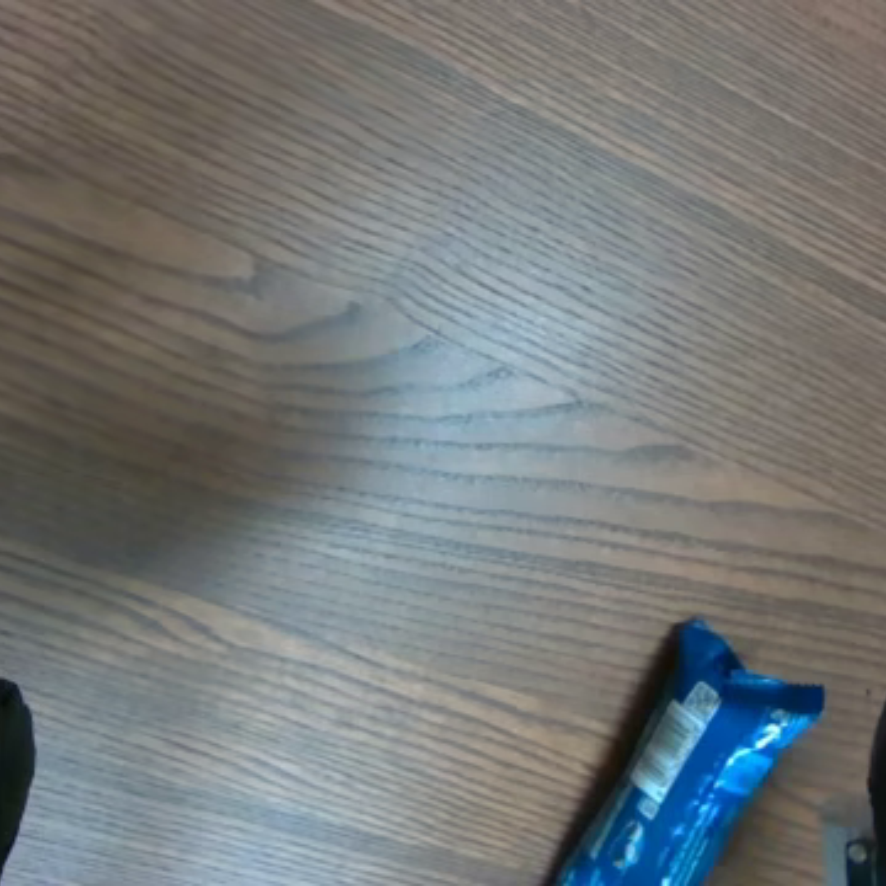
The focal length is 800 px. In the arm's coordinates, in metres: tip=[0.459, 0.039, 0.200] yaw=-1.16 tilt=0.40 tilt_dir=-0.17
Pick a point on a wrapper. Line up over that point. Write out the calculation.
Wrapper: at (685, 776)
Where the gripper would land: (313, 466)
Offset right in the image: about 0.143 m
Offset up in the image: about -0.123 m
Image right, in the arm's axes = (cos(yaw), sin(yaw)) = (cos(-1.16), sin(-1.16)) = (0.399, -0.917)
Image up, in the arm's axes = (-sin(yaw), cos(yaw)) = (0.917, 0.399)
Move = offset right * image right + offset up * image up = 0.143 * (0.399, -0.917) + (-0.123) * (0.917, 0.399) = (-0.056, -0.180) m
Target = tip + move = (0.459, 0.039) + (-0.056, -0.180) = (0.403, -0.141) m
Length of the move = sqrt((-0.056)^2 + (-0.180)^2) = 0.189 m
Already lined up (within 0.02 m)? 0.189 >= 0.02, so no
